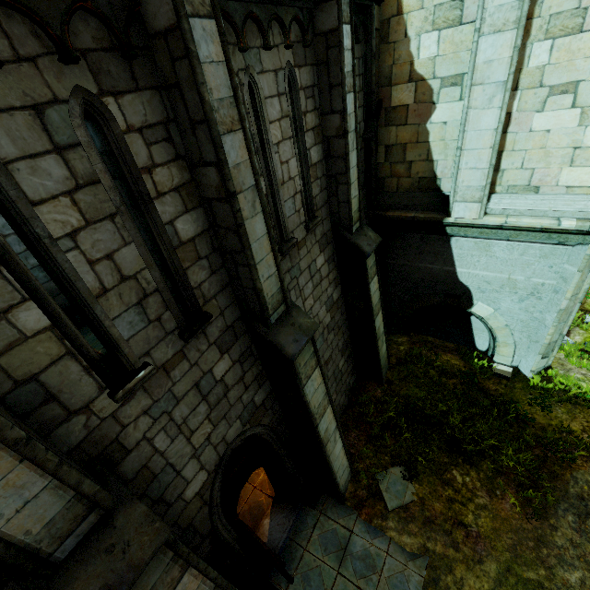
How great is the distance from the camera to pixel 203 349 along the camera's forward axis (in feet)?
13.4

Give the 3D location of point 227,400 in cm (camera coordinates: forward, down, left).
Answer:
(460, 165, 106)

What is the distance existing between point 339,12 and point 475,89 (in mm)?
3210

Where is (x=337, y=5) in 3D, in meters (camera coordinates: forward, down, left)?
(4.44, -4.37, -0.65)

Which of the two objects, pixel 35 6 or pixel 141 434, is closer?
pixel 35 6

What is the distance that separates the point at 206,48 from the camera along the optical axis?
108 inches

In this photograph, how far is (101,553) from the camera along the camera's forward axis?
8.65 ft

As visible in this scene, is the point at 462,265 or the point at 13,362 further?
the point at 462,265

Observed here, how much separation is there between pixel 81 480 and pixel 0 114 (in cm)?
287

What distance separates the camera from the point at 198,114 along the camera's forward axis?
2.91 metres

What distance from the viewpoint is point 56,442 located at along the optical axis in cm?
273

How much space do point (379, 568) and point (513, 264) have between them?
25.1 ft

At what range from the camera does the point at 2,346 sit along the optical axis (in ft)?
7.50

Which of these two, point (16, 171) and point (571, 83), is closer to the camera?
point (16, 171)

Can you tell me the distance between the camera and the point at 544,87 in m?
5.68

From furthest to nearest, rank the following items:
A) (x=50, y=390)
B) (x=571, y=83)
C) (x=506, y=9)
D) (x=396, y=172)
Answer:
(x=396, y=172) → (x=571, y=83) → (x=506, y=9) → (x=50, y=390)

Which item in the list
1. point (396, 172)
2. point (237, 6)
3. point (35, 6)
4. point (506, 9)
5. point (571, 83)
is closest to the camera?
point (35, 6)

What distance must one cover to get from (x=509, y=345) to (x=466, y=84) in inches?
276

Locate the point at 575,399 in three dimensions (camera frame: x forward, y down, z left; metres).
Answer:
(8.01, 2.84, -7.62)

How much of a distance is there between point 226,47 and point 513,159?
6.54 m

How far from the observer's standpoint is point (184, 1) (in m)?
2.50

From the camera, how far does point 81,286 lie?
266cm

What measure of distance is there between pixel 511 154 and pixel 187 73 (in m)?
6.89
